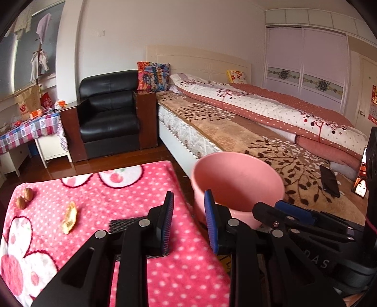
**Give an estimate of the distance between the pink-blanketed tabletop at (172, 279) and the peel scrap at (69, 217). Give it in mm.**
Approx. 232 mm.

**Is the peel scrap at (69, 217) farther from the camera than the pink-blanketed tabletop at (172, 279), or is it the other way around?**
The peel scrap.

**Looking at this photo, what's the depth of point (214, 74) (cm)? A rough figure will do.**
Approx. 195 cm.

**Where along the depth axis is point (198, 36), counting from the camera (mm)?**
Approx. 1647 mm.

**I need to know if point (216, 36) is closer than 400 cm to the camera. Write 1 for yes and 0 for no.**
1

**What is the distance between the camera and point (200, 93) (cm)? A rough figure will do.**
Approx. 109 cm.

